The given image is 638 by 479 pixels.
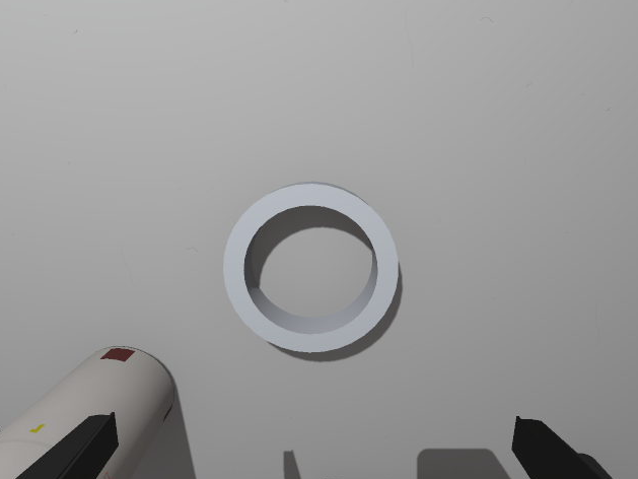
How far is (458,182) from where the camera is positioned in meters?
0.23

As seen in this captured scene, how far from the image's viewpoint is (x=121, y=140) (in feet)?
0.73

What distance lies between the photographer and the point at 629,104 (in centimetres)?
21.5

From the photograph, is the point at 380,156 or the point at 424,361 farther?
the point at 424,361

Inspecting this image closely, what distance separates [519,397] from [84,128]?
1.068 feet

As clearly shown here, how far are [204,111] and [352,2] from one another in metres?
0.10

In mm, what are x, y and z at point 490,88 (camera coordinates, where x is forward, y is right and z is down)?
(214, 98, -86)

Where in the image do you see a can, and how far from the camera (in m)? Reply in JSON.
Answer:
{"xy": [84, 395], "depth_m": 0.196}

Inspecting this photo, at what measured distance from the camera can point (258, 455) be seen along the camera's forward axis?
266 millimetres

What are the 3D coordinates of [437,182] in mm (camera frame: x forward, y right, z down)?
(225, 71, -34)

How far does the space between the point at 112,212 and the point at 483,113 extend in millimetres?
230

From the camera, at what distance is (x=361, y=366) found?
251 millimetres

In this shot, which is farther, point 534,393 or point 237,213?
point 534,393

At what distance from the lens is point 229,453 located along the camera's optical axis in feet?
0.87

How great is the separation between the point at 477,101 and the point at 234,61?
14.0 cm

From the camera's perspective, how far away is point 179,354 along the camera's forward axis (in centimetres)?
25.0

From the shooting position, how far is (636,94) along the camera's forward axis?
0.21 metres
